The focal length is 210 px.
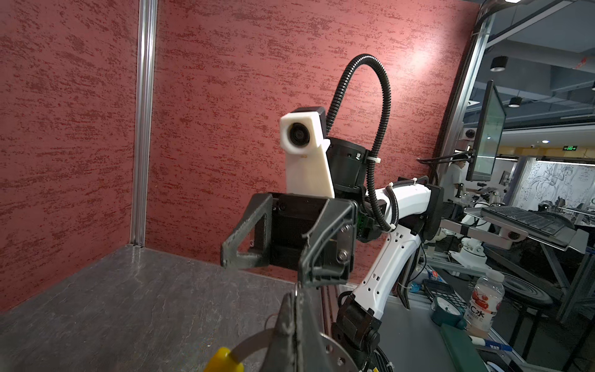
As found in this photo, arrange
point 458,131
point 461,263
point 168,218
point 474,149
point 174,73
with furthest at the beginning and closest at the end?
point 461,263, point 168,218, point 174,73, point 458,131, point 474,149

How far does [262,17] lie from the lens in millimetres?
665

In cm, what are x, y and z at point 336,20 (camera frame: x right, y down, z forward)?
(12.8, -48.0, 65.4)

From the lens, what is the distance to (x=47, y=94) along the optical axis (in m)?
0.462

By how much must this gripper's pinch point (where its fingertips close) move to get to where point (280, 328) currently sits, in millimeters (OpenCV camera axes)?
(-4, -5, -22)

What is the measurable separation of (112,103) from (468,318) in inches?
50.03

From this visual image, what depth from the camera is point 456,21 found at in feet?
2.089

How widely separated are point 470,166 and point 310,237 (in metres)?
0.580

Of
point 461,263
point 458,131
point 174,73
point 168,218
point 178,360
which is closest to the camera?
point 178,360

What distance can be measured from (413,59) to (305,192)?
0.693m

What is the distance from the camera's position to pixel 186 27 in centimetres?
68.3

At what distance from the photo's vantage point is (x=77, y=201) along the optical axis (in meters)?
0.571

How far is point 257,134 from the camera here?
72.9 centimetres

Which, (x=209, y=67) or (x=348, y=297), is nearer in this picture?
(x=348, y=297)

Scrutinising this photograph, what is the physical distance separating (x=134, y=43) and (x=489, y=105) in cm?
102.0

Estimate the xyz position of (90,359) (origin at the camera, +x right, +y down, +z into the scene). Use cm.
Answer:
(-39.1, 31.1, 39.9)

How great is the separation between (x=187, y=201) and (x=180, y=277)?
25.7cm

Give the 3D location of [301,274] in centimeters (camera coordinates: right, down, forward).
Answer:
(0.4, 4.8, 12.1)

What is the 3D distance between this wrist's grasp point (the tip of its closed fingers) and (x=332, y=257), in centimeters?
8.6

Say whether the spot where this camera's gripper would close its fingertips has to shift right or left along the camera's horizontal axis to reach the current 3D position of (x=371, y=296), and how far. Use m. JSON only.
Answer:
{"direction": "right", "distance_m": 0.163}

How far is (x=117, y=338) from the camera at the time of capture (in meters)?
0.444

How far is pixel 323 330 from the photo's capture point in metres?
0.574

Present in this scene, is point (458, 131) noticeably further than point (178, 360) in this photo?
Yes

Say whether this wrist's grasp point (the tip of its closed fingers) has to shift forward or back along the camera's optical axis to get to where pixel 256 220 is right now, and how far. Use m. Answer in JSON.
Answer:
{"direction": "forward", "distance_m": 0.083}

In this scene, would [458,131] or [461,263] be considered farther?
[461,263]

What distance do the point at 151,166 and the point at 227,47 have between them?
480mm

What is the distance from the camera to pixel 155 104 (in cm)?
73.2
